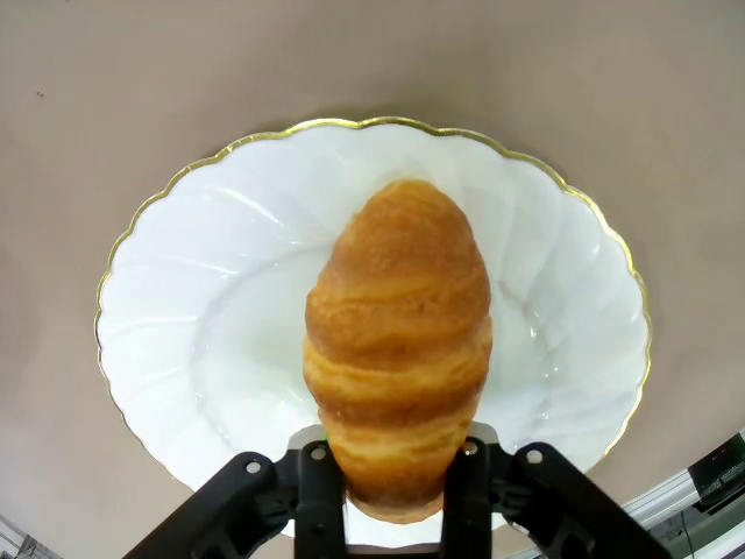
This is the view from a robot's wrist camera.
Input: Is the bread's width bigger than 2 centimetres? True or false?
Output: True.
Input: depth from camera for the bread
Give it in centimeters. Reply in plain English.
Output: The distance between the lens and the bread is 9.2 centimetres.
